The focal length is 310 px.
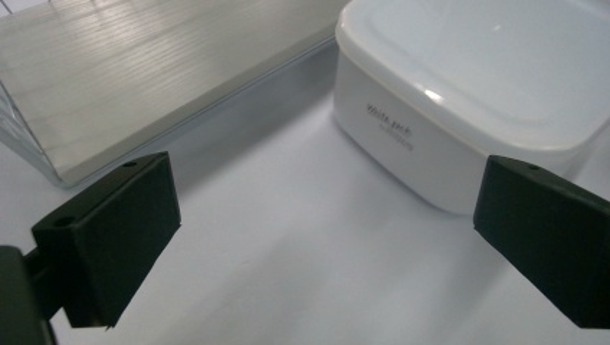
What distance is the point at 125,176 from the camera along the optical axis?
7.7 cm

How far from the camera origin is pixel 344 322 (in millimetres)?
131

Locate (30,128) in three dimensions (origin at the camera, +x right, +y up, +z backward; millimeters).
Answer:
(-143, 23, -162)

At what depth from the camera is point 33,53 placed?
192 millimetres

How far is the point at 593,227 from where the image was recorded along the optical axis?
0.061 metres

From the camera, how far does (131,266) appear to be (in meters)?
0.073

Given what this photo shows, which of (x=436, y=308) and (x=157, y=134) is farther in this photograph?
(x=157, y=134)

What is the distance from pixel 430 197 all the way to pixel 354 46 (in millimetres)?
83

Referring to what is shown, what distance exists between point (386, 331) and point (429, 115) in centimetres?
9.1

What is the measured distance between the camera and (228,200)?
0.160 metres

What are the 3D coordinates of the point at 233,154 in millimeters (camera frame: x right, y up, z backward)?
(-40, 10, -175)

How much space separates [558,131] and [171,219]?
0.139 m

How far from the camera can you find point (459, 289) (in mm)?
140

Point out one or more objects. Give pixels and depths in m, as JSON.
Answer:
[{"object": "container", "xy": [466, 108], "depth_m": 0.117}]

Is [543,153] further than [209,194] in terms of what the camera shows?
No

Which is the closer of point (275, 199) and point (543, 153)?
point (543, 153)

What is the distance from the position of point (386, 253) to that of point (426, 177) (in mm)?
42

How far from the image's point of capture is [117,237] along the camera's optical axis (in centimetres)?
6.8
